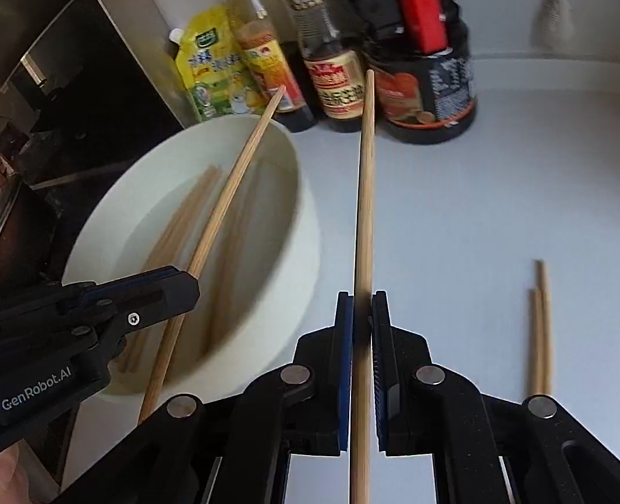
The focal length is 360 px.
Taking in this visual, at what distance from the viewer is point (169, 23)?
39.7 cm

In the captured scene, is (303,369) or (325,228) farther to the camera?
(325,228)

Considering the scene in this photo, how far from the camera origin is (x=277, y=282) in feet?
0.69

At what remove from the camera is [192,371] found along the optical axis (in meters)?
0.20

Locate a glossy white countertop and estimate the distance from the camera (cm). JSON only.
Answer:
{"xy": [619, 204], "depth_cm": 21.2}

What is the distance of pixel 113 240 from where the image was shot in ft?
1.26

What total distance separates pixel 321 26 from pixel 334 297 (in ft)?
0.80

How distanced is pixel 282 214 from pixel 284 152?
0.06m

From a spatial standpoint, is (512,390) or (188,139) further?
(188,139)

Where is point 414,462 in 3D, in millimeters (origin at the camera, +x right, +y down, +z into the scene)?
(61, 135, 192)

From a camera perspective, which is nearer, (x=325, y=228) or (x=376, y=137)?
(x=325, y=228)

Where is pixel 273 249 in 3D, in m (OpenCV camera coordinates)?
(-0.031, -0.002, 0.298)

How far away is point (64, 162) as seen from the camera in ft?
2.14

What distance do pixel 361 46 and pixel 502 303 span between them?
10.28 inches

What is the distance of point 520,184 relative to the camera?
26.4 cm

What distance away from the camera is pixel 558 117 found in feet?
0.92

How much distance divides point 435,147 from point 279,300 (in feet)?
0.71

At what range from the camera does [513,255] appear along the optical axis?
0.24 m
